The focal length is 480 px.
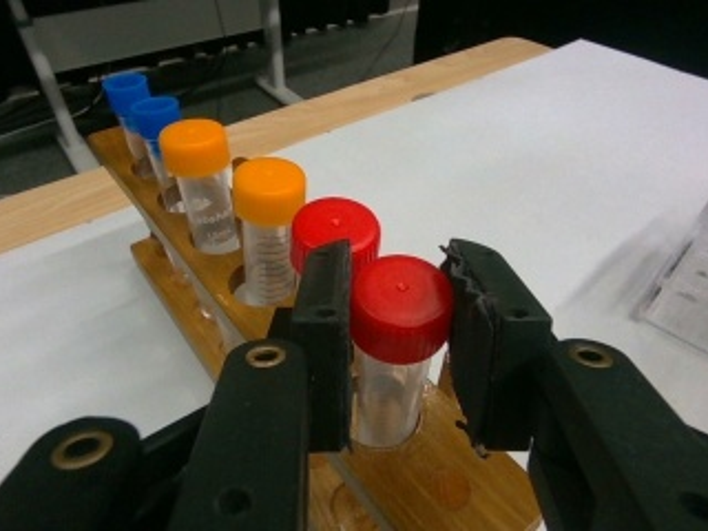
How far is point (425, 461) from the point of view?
0.120 metres

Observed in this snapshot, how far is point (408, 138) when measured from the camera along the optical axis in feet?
1.342

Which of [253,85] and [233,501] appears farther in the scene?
[253,85]

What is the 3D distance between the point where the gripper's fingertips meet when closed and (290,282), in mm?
52

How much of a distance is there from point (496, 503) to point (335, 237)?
7.4 cm

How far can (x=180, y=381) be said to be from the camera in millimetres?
231

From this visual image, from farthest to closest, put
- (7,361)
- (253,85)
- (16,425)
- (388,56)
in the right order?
(388,56) → (253,85) → (7,361) → (16,425)

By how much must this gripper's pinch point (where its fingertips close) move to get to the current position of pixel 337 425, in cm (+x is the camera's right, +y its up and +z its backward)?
(-1.2, -1.9, 3.4)

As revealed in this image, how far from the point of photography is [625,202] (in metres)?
0.349

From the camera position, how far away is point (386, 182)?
1.183 ft

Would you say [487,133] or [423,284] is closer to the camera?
[423,284]

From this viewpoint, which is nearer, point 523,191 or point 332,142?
point 523,191

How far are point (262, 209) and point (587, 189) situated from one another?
30.4 centimetres

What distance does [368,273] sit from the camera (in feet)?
0.299

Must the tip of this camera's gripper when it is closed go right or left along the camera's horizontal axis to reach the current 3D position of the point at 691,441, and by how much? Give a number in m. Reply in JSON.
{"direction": "right", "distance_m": 0.028}

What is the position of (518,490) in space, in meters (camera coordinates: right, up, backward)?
(0.040, -0.054, -0.115)

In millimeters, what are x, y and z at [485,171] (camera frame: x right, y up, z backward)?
(103, 73, -375)

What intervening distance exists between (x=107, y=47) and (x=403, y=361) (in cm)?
171.7

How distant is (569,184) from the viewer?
364 mm

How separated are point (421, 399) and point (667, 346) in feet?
0.705

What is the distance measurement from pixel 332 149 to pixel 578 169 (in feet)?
0.645

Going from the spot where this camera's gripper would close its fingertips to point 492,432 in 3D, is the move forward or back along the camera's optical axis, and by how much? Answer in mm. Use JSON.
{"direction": "back", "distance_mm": 36}

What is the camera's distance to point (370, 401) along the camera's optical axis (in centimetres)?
10.0

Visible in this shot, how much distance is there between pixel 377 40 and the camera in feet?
7.707

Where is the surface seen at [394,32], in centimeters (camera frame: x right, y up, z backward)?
(20.8, 119.0, -244.2)

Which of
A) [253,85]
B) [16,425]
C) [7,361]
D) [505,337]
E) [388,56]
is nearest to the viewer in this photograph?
[505,337]

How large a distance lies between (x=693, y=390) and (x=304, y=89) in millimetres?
1896
